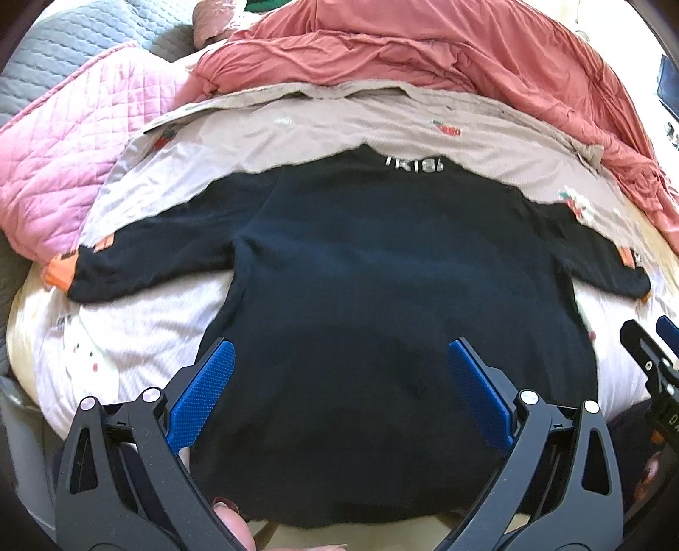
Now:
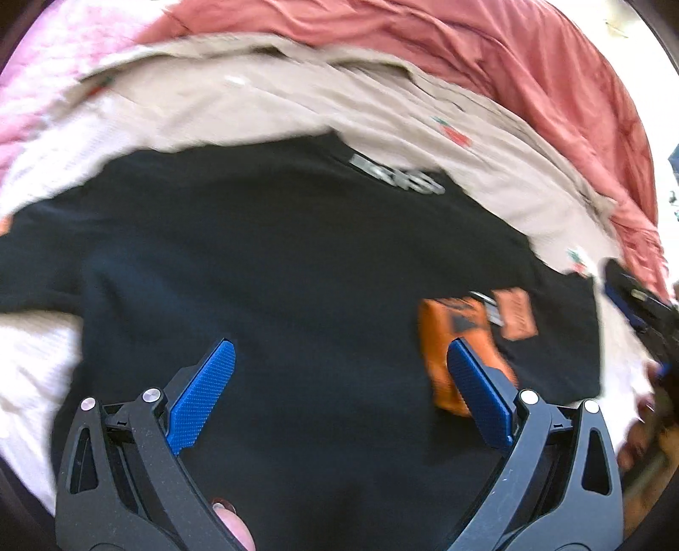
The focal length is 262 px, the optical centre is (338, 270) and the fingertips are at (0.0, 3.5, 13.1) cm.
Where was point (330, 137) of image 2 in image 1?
[363, 148]
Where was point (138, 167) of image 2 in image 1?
[241, 182]
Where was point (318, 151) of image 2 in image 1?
[360, 158]
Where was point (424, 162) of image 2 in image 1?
[429, 153]
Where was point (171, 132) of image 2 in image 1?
[253, 161]
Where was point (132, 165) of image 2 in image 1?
[235, 182]
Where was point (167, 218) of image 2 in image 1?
[276, 207]
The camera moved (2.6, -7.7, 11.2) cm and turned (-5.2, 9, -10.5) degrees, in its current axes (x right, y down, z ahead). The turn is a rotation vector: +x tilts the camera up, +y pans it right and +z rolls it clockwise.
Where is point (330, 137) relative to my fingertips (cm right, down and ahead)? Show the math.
In image 1: (363, 148)
Lens distortion: too large to triangulate
Estimated depth ≈ 22.3 cm
Right of the camera ≈ -0.8 cm
Down from the camera ≈ -12.5 cm
From the fingertips = (right, down, depth) - fingertips = (-0.8, -12.5, 22.3) - (0.0, 3.5, 13.1) = (-0.8, -16.0, 9.2) cm
If I closed now, would that point be between the fingertips? no
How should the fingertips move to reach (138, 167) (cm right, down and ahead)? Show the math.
In image 1: (241, 182)
Lens distortion: too large to triangulate
Estimated depth ≈ 16.0 cm
Right of the camera ≈ -16.9 cm
Down from the camera ≈ -8.7 cm
From the fingertips = (right, down, depth) - fingertips = (-16.9, -8.7, 16.0) - (0.0, 3.5, 13.1) = (-16.9, -12.2, 2.9) cm
If I closed now, would that point be between the fingertips? no
